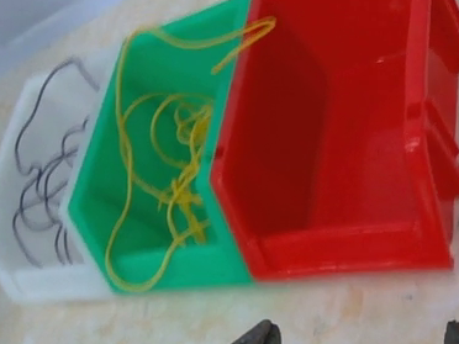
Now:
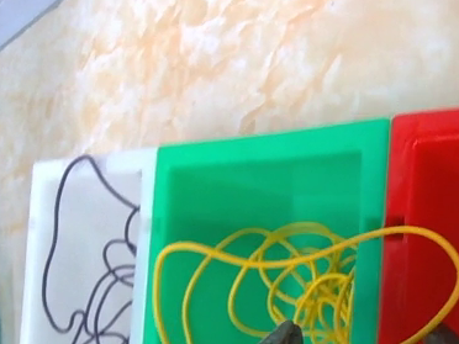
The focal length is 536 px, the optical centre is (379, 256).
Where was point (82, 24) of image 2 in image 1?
[67, 51]
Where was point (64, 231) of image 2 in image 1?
[42, 109]
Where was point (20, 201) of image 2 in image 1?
out of view
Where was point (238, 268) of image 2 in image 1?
[161, 118]
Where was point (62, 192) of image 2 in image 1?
[47, 85]
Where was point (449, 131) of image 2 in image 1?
out of view
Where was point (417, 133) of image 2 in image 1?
out of view
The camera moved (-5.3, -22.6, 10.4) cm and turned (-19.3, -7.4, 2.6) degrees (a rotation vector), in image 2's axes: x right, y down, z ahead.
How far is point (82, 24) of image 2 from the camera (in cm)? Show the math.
Same point in image 1: (67, 51)
Lens distortion: small
Corrected for the turn = (67, 51) rotated by (19.3, 7.4, -2.6) degrees = (88, -154)
Parallax in y = -154 - 24 = -178 px
Pixels from centre = -154 - 256 = -410 px
Depth = (focal length * move down - pixels from centre * move ahead) / parallax = (536 * (-22.6) - (-410) * 10.4) / (-178) = (-12113.6 - (-4264)) / (-178) = -7849.6 / (-178) = 44.1 cm
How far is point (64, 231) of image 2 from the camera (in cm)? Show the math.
Same point in image 1: (42, 109)
Lens distortion: too large to triangulate
Depth ~ 28.0 cm
